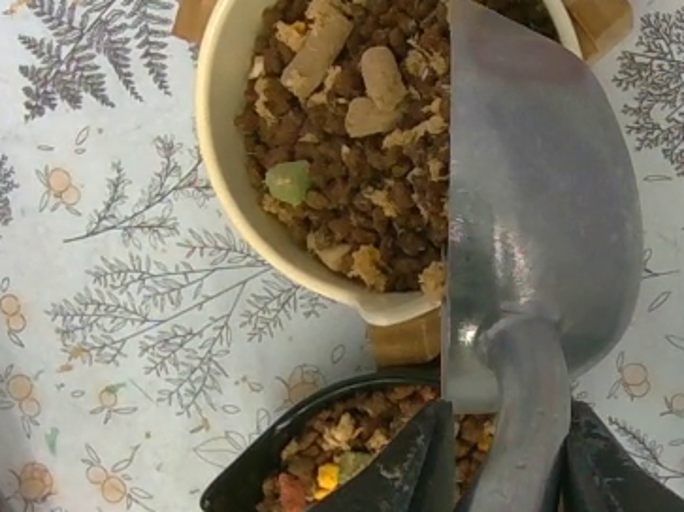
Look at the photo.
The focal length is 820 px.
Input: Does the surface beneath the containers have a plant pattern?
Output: Yes, it does.
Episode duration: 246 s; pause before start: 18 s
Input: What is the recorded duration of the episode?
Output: The recorded duration of the episode is 246 s.
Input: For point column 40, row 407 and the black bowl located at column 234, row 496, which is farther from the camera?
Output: point column 40, row 407
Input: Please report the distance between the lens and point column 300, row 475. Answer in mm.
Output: 288
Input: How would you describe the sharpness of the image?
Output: Somewhat soft and grainy.
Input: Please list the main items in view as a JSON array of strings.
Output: ["cream bowl", "black container", "metal scoop", "brown granular pieces", "patterned table covering", "dark gripper fingers"]
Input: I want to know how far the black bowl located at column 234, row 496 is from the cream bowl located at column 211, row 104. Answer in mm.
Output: 131
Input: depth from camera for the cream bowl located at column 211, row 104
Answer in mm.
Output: 284
